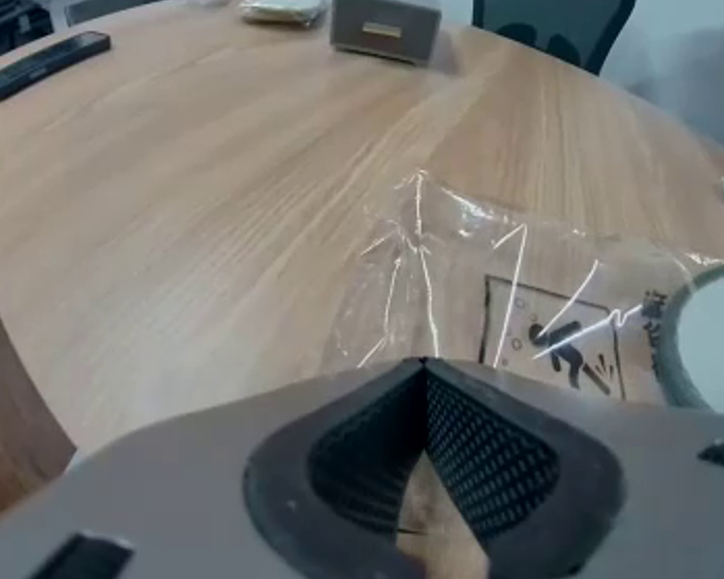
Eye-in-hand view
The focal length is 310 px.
Estimate the distance that separates pixel (x=642, y=370) and the bag at pixel (x=476, y=254). (in mm) Return JSON.
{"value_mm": 102}
For this image, determine the depth of the bag at pixel (x=476, y=254). (in mm) Return JSON.
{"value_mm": 150}
What's the length of the vector from pixel (x=683, y=104) to pixel (x=496, y=46)? (in mm) Return JSON.
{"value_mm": 1210}
Tell me how far into the scene pixel (x=642, y=370) sits, measured from the camera. (in mm) Return JSON.
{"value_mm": 118}
